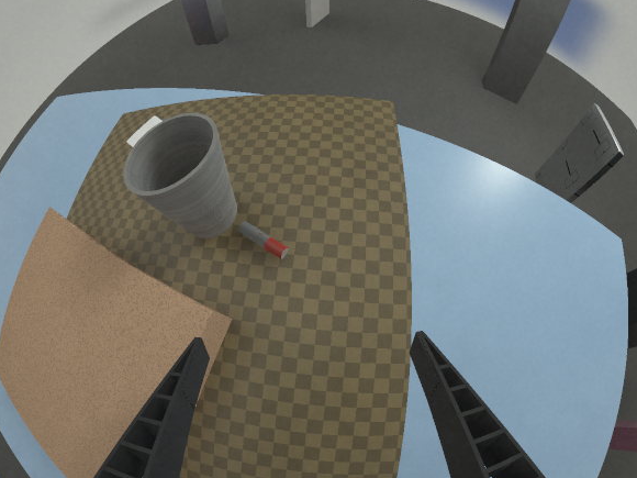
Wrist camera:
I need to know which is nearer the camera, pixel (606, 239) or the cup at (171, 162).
The cup at (171, 162)
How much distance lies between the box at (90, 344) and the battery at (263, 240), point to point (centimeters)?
16 cm
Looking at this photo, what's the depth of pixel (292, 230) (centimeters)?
22 cm
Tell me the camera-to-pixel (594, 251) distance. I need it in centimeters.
20 cm
